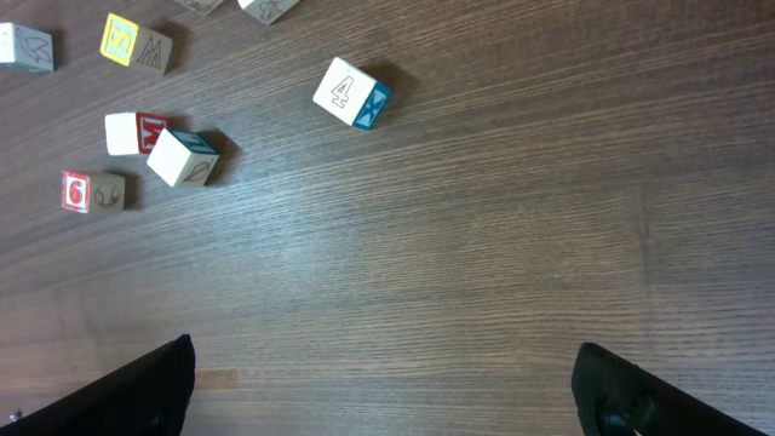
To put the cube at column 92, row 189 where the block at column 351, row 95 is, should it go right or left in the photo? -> right
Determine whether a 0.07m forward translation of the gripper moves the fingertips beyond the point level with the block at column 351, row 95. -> no
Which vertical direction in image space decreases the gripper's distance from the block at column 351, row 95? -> up
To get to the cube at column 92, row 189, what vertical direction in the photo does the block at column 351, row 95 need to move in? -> down
